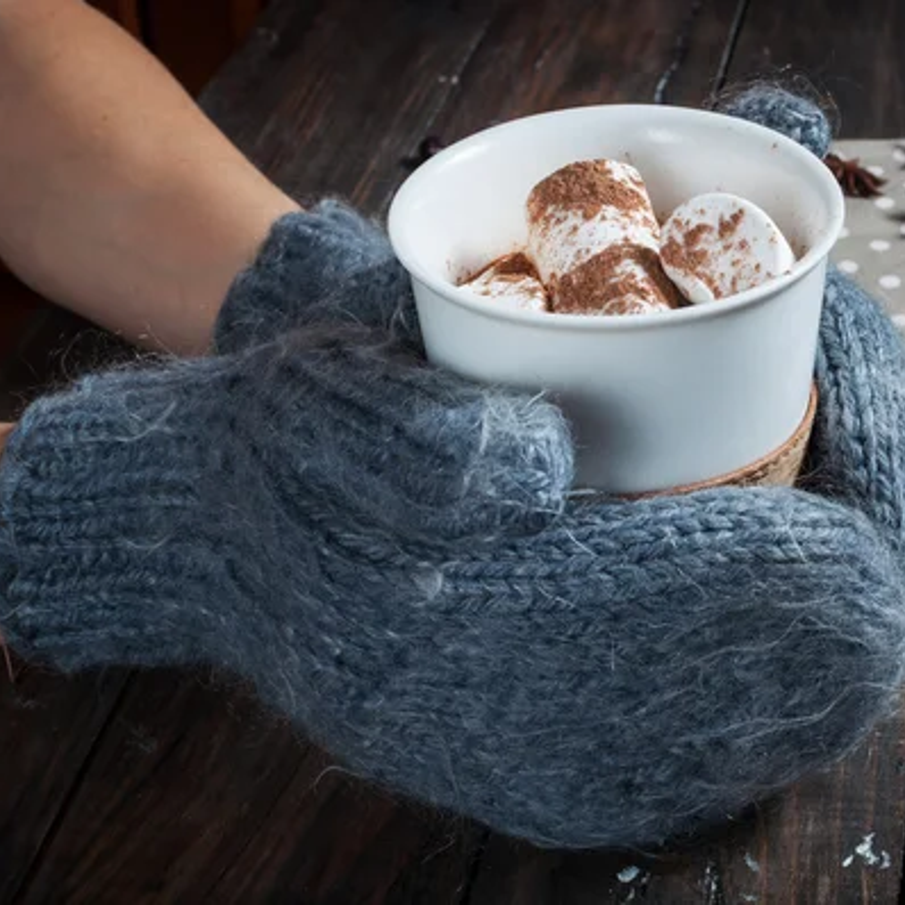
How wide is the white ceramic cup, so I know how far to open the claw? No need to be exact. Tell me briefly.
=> Maybe 0.11 m.
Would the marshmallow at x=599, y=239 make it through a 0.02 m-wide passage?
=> Nope.
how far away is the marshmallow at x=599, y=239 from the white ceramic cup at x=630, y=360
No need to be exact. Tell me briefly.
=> 0.05 m
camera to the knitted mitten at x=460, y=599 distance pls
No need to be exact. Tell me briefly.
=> It's 0.55 m away.
